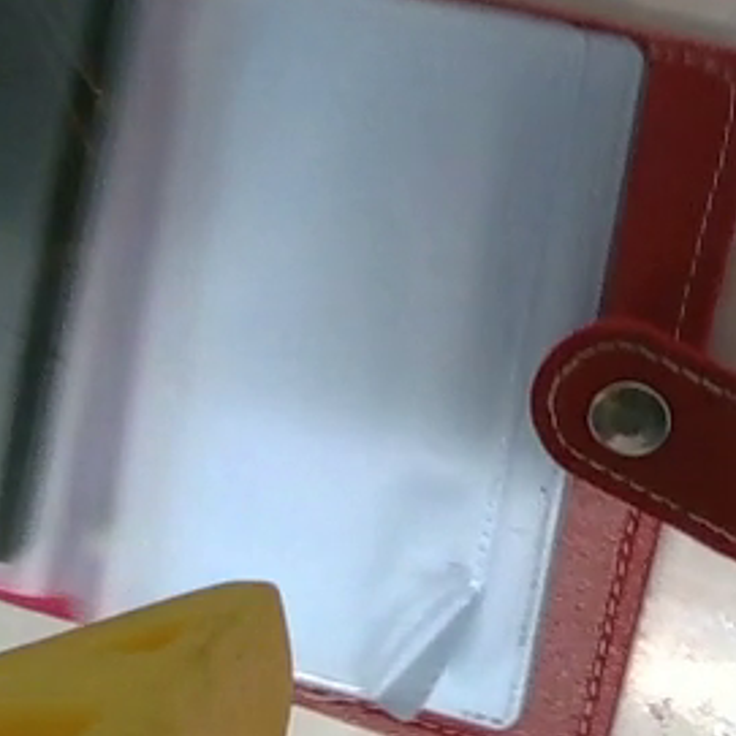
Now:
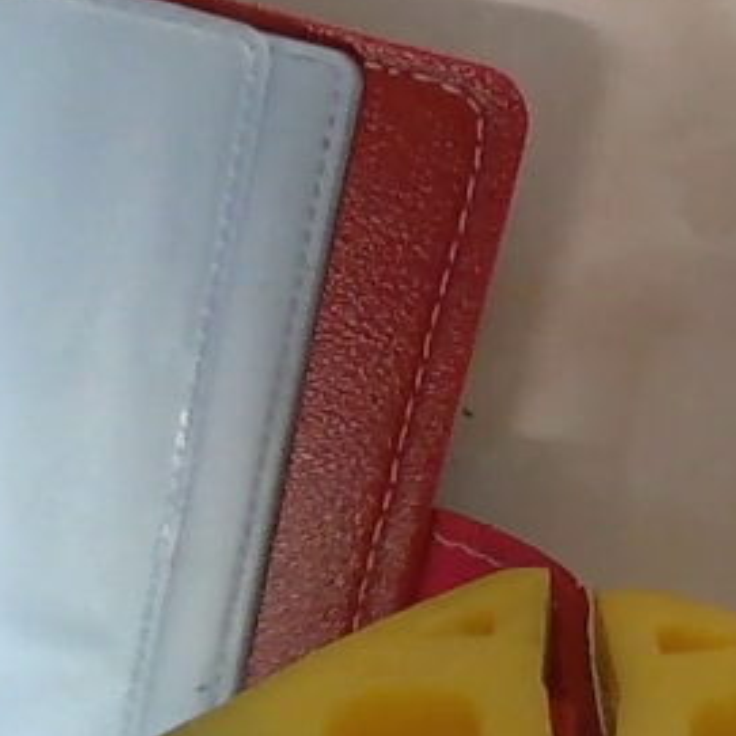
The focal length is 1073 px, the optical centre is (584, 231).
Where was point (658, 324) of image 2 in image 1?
out of view
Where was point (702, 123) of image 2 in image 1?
out of view
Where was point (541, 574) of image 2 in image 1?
on the gripper
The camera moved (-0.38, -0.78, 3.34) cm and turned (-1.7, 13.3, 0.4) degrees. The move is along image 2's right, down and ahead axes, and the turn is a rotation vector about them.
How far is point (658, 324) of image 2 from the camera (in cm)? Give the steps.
Match in image 1: out of view, so can't triangulate
Depth by eye ≈ 11.1 cm
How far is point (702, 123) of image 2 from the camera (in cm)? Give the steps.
Match in image 1: out of view, so can't triangulate
Depth by eye ≈ 10.9 cm
